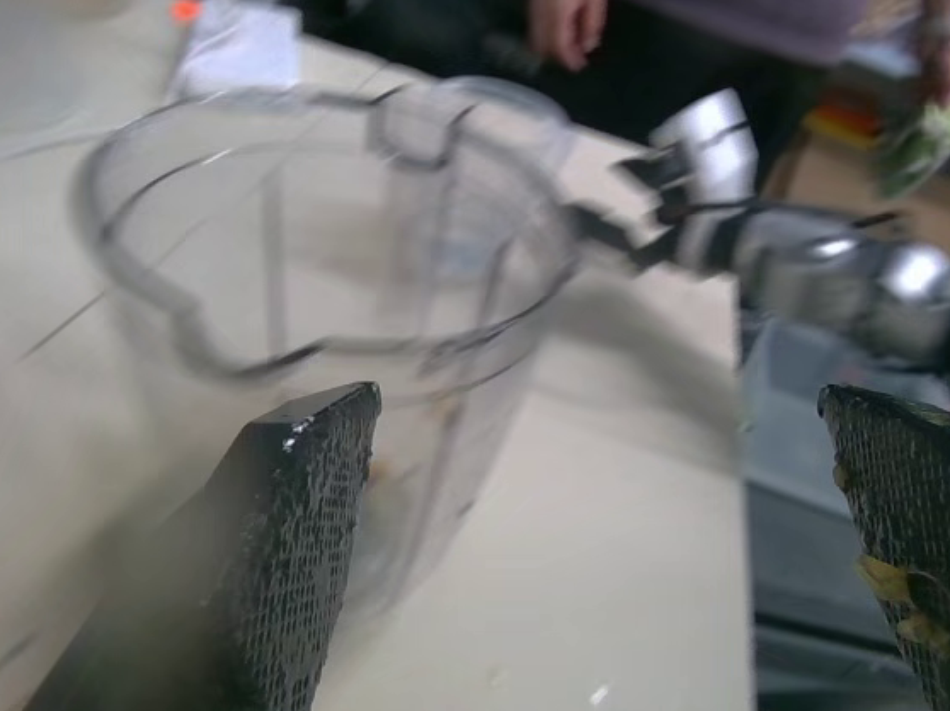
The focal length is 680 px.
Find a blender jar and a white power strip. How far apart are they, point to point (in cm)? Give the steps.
Blender jar: pixel (273, 232), depth ≈ 24.6 cm
White power strip: pixel (242, 45), depth ≈ 60.3 cm
Gap in the image plane ≈ 28.9 cm
Depth gap = 60.3 - 24.6 = 35.7 cm
Total distance = √(gap in the image plane² + depth gap²) = √(28.9² + 35.7²) = 45.9 cm
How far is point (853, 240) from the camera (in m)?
0.366
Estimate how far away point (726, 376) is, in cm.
45.9
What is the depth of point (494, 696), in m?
0.270
